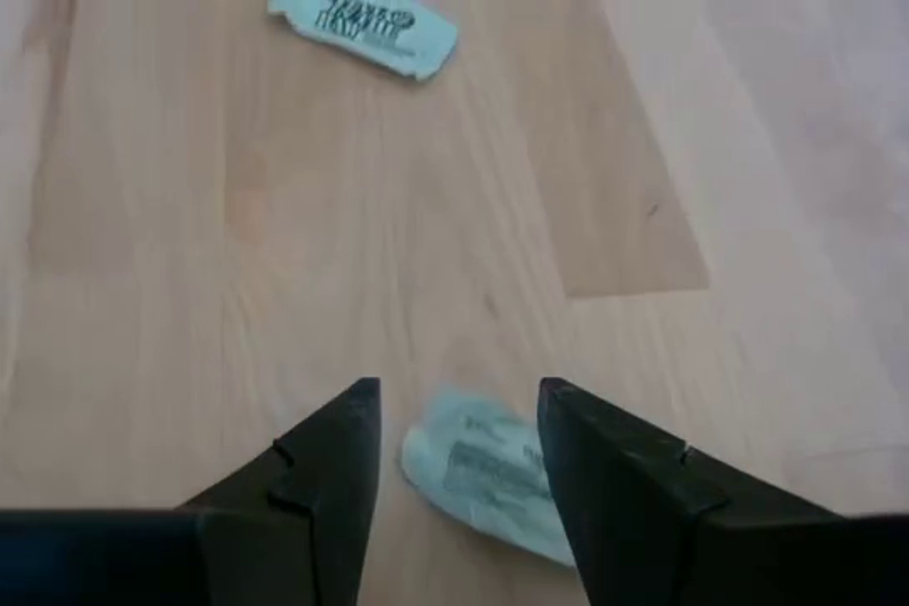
<question>Give the lateral move that would center the gripper on the crumpled sachet. [inches]</question>
<answer>right: 0.4in</answer>
<question>Compute the distance along the gripper's forward axis from the finger tips to the crumpled sachet. [inches]</question>
<answer>0.5in</answer>
